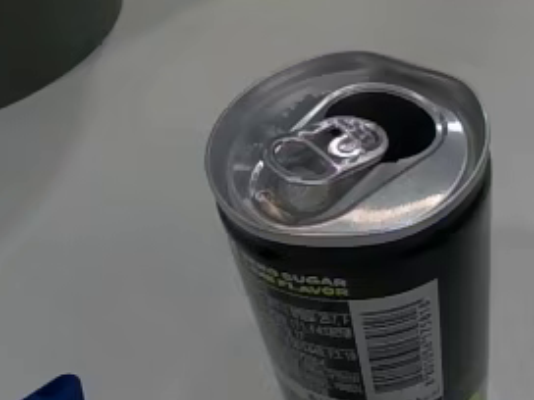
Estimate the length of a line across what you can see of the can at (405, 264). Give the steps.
True size ≈ 5.0 cm
Opposite edges: (255, 314), (488, 237)
Size in pixels = √((488 - 255)² + (314 - 237)²) = 245 px
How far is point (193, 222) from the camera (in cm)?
27.6
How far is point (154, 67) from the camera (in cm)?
34.7
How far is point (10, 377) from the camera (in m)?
0.236
